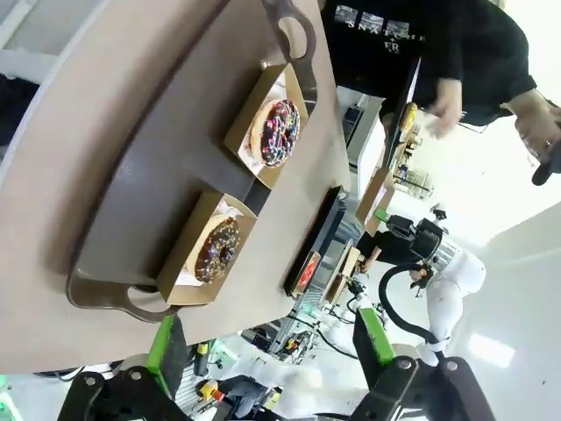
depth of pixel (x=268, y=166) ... 44 centimetres
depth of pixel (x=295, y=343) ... 284 centimetres
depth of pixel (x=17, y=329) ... 19 centimetres
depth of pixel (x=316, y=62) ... 51 centimetres
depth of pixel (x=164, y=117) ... 27 centimetres
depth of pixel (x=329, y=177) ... 88 centimetres
